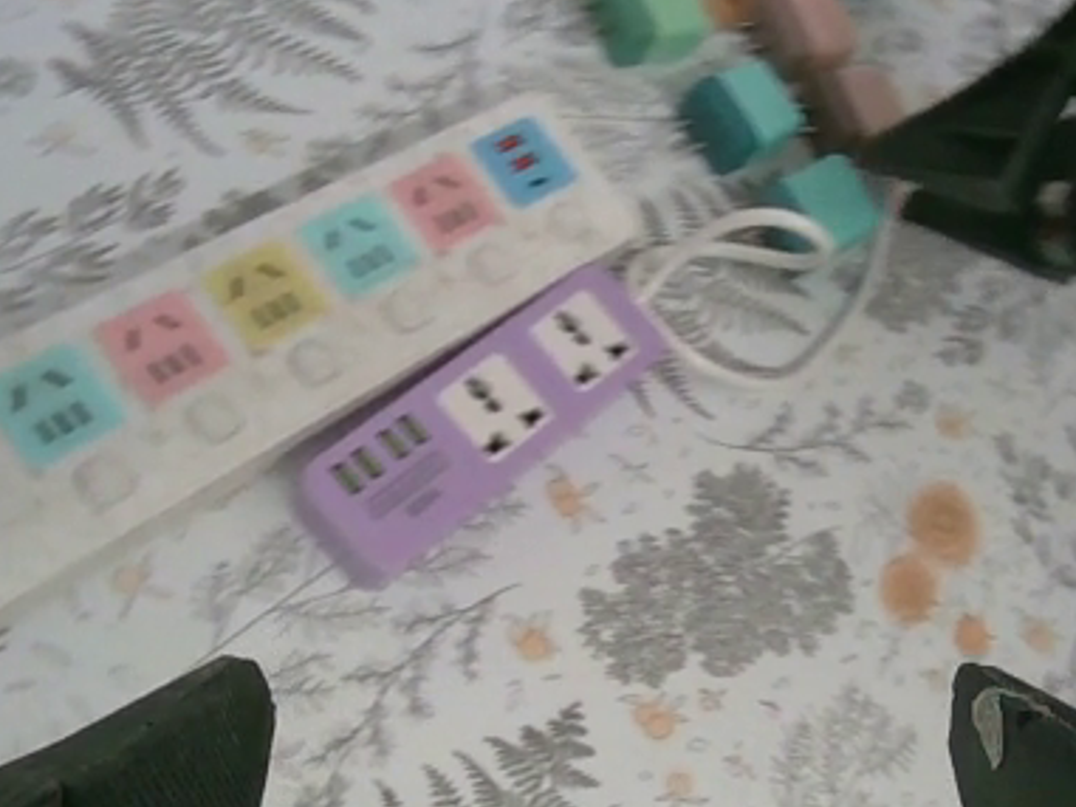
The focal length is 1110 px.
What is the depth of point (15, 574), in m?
0.346
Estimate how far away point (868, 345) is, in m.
0.534
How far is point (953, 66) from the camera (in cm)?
61.1
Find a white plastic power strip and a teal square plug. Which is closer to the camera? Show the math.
White plastic power strip: pixel (21, 464), depth ≈ 35.6 cm
Teal square plug: pixel (741, 117), depth ≈ 51.0 cm
Depths: 35.6 < 51.0
Closer: white plastic power strip
